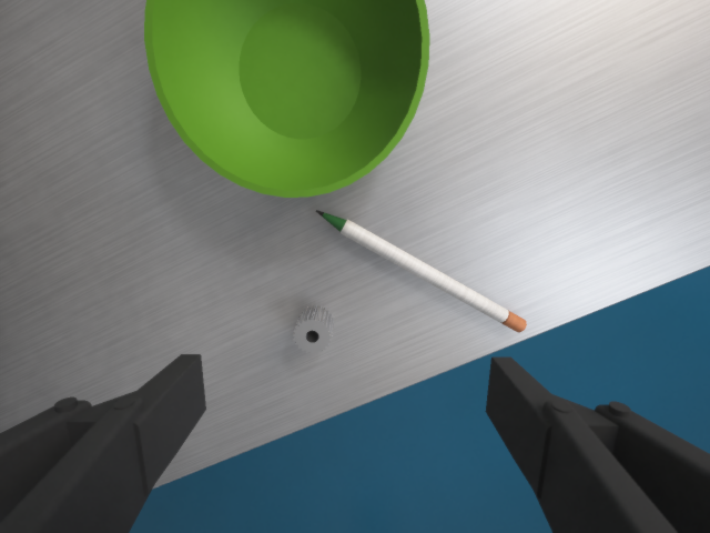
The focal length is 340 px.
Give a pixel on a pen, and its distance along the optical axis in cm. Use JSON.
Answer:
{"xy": [425, 272], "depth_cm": 18.1}

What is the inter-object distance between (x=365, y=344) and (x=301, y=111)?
13.0 cm

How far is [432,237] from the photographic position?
0.605ft

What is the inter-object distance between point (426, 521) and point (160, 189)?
135.1 centimetres

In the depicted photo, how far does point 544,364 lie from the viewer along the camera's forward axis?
984mm

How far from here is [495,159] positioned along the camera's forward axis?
17.4 centimetres

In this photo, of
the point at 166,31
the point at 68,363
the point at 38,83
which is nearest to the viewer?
the point at 166,31

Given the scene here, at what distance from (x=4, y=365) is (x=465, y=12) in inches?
12.53

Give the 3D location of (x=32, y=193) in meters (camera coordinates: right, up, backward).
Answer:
(-0.168, 0.038, -0.180)

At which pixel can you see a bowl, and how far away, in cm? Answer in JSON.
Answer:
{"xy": [288, 86], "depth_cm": 16.2}

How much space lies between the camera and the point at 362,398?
0.693 feet

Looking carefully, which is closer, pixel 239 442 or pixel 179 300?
pixel 179 300

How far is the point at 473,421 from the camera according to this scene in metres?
1.036

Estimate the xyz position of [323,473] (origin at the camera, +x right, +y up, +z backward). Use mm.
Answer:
(-100, -657, -1091)

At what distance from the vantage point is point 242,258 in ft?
0.617

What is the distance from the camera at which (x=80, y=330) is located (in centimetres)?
20.0

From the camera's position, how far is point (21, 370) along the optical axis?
0.208 meters

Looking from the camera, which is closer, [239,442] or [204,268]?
[204,268]

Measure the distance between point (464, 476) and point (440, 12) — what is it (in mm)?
1257
